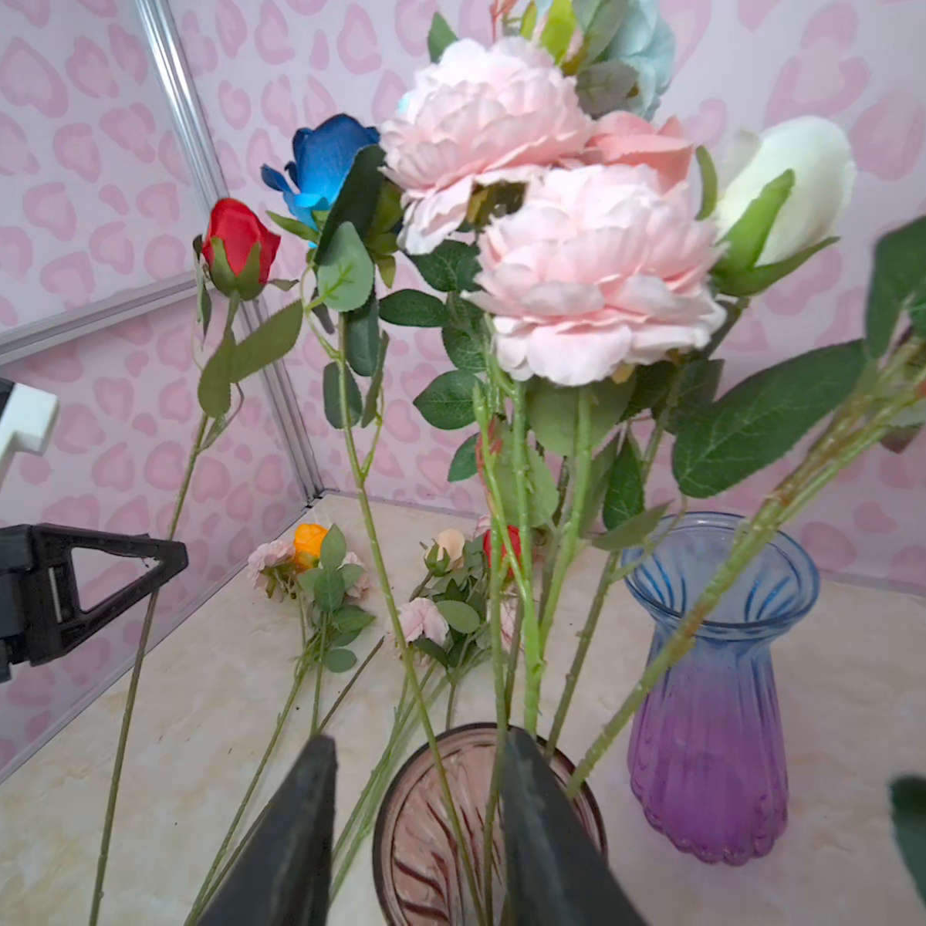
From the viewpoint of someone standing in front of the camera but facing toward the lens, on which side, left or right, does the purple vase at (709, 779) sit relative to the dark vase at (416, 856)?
left

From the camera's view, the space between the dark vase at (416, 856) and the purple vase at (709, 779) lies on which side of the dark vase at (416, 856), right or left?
right

